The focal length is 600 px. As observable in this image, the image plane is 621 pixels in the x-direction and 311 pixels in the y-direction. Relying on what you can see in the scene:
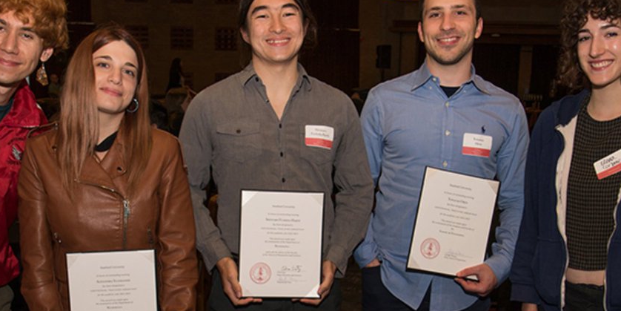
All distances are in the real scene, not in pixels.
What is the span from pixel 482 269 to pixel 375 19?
49.4 ft

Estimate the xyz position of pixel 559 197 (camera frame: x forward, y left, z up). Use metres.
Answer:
(1.90, -0.76, -0.13)

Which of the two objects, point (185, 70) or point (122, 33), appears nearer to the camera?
point (122, 33)

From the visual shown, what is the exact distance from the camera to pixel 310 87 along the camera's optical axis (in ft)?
6.60

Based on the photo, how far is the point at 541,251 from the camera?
1.91 metres

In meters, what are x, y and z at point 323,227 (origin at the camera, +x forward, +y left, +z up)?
(1.89, -0.04, -0.23)

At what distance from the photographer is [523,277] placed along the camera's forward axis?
198 cm

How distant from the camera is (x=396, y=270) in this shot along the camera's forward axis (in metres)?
2.05

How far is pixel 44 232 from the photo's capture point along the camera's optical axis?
1.68 m

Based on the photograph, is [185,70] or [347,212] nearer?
[347,212]

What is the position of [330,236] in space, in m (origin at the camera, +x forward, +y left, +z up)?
(2.00, -0.06, -0.27)

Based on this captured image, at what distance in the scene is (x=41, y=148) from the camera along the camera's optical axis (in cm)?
169

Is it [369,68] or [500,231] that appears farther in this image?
[369,68]

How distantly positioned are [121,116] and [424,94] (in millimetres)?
1015

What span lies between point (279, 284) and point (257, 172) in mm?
360

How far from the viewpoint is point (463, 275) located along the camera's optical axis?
6.53ft

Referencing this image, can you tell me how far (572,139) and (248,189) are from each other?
1002 millimetres

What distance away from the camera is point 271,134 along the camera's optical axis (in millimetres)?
1933

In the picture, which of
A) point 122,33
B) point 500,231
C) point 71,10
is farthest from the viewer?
point 71,10

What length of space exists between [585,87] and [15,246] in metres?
2.74

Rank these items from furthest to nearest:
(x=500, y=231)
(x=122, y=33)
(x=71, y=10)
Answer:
(x=71, y=10), (x=500, y=231), (x=122, y=33)

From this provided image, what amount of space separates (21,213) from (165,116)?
10.2ft

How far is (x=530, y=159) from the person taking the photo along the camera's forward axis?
6.64 feet
